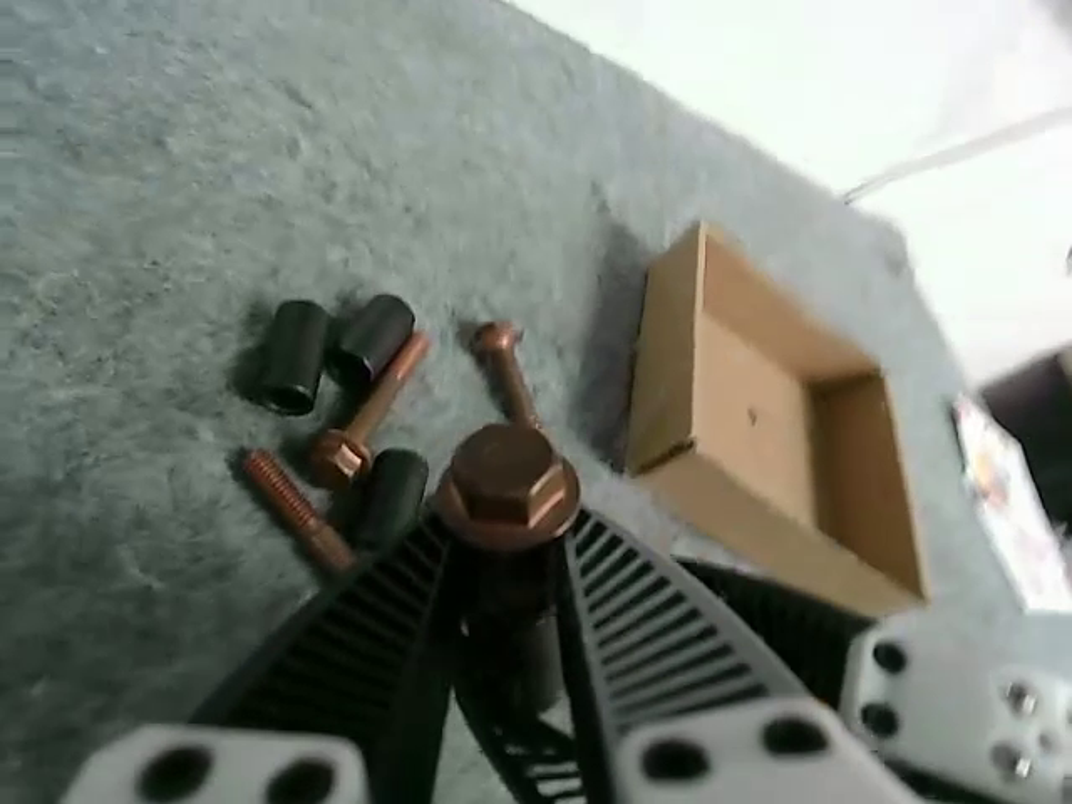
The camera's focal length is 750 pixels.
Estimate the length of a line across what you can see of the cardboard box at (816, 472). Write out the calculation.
Real size: about 16.5 cm
Edge pixels: (642, 325), (920, 559)
Size in the image = sqrt((920 - 642)^2 + (559 - 325)^2) = 363 px
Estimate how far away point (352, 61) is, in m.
0.31
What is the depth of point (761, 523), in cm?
30.6
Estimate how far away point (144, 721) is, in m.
0.17
